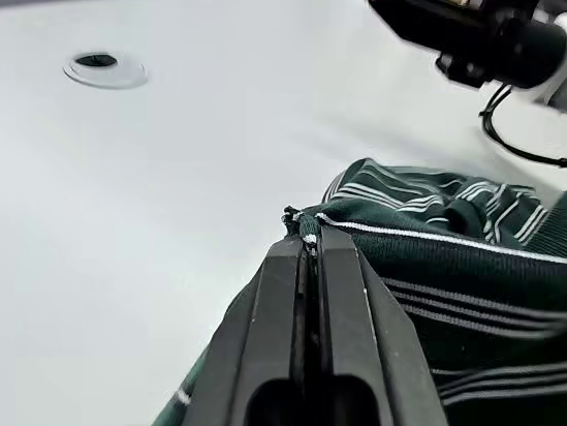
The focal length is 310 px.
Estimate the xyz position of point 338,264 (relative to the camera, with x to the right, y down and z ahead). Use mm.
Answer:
(13, 12, 73)

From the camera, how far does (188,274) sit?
17.5 cm

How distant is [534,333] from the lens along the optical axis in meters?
0.098

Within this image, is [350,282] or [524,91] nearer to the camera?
[350,282]

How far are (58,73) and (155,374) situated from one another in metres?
0.275

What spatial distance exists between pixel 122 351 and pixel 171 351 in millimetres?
21

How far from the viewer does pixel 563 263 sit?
0.309 ft

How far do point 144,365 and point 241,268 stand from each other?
0.226ft

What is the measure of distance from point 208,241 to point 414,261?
0.130 meters

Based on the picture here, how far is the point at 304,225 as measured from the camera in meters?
0.098

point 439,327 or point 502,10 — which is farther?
point 502,10

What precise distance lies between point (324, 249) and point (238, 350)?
0.032 meters

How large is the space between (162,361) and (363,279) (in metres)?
0.116

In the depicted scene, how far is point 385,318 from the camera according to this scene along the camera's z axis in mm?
62

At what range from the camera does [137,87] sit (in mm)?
293

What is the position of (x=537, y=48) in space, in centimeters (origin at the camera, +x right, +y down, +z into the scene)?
(17.1, -11.1, 21.0)

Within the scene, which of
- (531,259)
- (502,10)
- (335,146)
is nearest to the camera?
(531,259)

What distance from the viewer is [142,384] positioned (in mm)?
134

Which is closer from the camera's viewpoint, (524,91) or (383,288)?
(383,288)

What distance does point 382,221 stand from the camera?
0.104 metres

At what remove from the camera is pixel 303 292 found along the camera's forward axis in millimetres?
69

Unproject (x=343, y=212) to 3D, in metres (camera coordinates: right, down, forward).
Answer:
(0.021, 0.000, 0.107)

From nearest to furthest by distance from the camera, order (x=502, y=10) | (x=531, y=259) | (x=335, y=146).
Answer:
(x=531, y=259) < (x=502, y=10) < (x=335, y=146)
